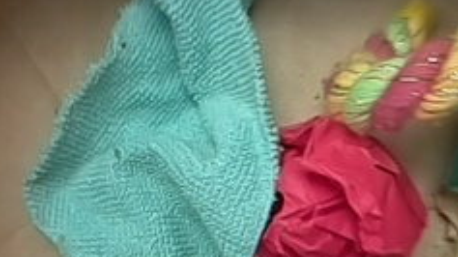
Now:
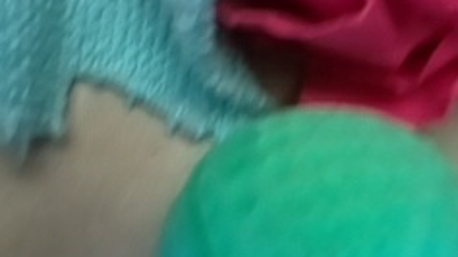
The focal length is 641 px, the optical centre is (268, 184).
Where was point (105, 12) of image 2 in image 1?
out of view
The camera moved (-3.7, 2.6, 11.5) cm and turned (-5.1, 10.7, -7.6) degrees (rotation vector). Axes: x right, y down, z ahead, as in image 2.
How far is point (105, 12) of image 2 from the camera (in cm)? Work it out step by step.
In image 1: out of view, so can't triangulate
Depth ≈ 8.4 cm
